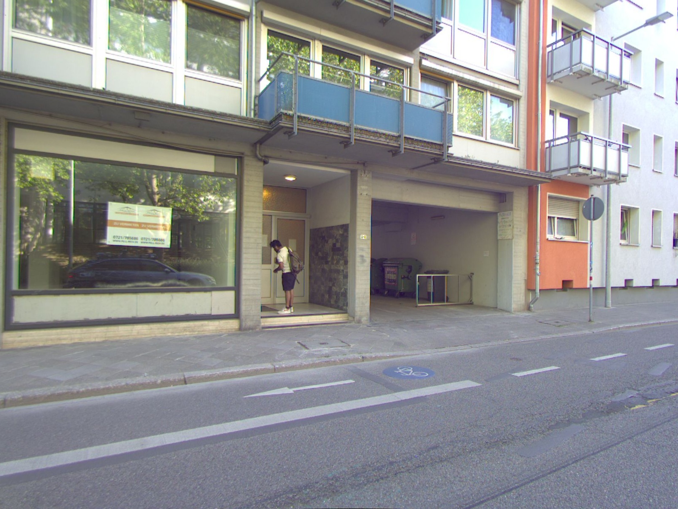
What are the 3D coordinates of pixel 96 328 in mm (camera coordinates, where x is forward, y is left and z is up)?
(7133, 4056, -1186)

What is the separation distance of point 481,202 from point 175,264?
38.9 ft

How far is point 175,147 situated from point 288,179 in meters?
3.59

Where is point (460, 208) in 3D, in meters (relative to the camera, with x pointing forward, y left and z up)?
(13.85, -4.09, 1.46)

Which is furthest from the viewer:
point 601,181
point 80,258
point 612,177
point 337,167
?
point 80,258

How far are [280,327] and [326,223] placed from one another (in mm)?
3128

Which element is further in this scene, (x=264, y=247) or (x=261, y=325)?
(x=264, y=247)

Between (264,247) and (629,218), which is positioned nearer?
(264,247)

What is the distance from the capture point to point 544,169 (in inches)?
481

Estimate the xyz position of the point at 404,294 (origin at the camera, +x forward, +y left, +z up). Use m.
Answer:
(15.72, -2.48, -1.44)

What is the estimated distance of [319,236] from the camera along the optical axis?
11.4 m

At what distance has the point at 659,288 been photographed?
1613 cm

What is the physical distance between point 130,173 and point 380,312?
6184 millimetres

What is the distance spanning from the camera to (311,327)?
8.55 meters

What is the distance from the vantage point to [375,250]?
1848 centimetres

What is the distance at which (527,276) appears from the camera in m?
12.1

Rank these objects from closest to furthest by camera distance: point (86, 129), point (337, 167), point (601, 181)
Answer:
1. point (86, 129)
2. point (337, 167)
3. point (601, 181)

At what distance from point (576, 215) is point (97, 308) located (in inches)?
541

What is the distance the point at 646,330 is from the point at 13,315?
12.5m

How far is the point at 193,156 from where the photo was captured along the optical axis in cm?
786

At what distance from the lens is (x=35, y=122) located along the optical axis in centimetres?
675

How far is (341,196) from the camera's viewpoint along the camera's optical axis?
9.96 m

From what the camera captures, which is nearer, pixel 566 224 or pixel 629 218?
pixel 566 224
